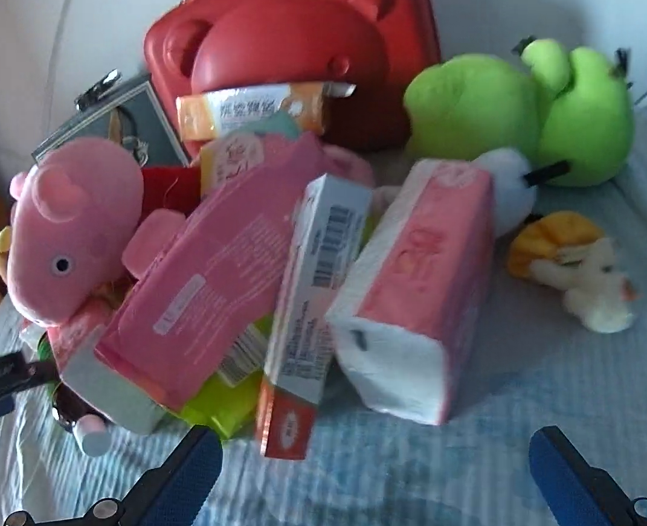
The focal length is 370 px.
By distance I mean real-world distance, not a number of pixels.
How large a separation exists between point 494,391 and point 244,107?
27.6cm

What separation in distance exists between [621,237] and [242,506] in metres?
0.314

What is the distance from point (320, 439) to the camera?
0.602 ft

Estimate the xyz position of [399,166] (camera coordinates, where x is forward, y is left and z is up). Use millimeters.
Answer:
(338, -69, 91)

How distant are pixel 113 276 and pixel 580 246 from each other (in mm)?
280

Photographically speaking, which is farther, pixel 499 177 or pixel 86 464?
pixel 86 464

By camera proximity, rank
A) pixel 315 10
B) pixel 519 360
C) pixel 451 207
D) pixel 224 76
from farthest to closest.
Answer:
1. pixel 224 76
2. pixel 315 10
3. pixel 519 360
4. pixel 451 207

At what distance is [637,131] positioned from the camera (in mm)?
308

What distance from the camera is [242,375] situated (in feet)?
0.641

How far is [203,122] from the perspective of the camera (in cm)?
30.0

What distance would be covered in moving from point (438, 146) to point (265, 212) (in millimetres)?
126

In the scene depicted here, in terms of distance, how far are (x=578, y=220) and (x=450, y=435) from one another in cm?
15.8

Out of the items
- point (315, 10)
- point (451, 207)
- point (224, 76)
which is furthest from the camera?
point (224, 76)

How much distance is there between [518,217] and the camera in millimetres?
199

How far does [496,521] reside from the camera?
125 mm

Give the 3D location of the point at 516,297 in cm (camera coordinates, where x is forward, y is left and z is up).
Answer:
(20.6, -11.8, -1.9)

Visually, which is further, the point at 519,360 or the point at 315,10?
the point at 315,10

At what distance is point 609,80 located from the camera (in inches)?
7.34

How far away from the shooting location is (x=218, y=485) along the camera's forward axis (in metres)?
0.180

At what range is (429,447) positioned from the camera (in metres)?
0.163

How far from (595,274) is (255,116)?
0.266 metres

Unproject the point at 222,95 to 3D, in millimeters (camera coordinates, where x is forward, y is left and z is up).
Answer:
(287, 88, 144)

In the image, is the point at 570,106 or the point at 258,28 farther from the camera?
the point at 258,28
